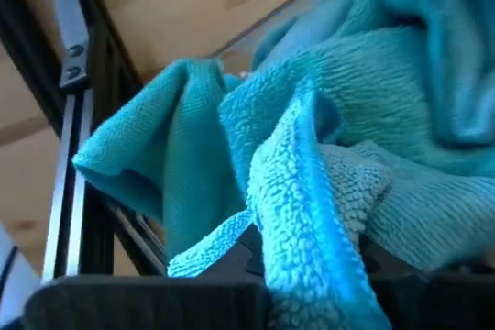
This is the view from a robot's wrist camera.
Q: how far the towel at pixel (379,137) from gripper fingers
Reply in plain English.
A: 5.1 cm, roughly.
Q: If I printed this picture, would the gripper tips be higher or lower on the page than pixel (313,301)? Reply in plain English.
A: In the picture, the gripper tips appear higher than pixel (313,301).
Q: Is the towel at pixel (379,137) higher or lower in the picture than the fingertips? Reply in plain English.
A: In the picture, the towel at pixel (379,137) appears higher than the fingertips.
